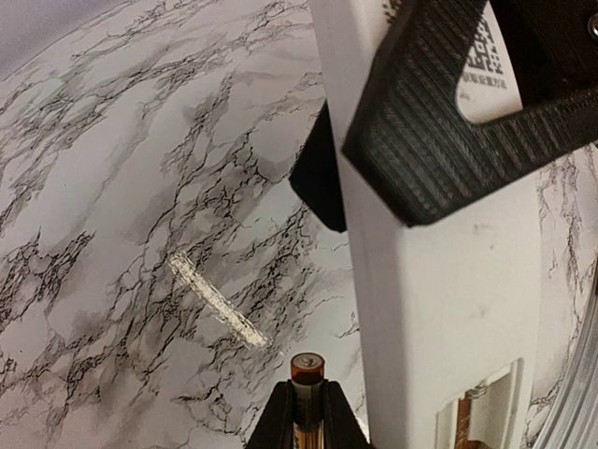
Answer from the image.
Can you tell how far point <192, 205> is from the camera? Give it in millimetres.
Approximately 221 millimetres.
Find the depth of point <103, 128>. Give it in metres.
I'd say 0.239 metres.
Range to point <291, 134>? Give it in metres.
I'd estimate 0.257 metres.
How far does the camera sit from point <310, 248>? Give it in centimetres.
Roughly 22.0 centimetres from the viewpoint.
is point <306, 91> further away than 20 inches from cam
No.
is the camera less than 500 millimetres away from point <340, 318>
Yes.
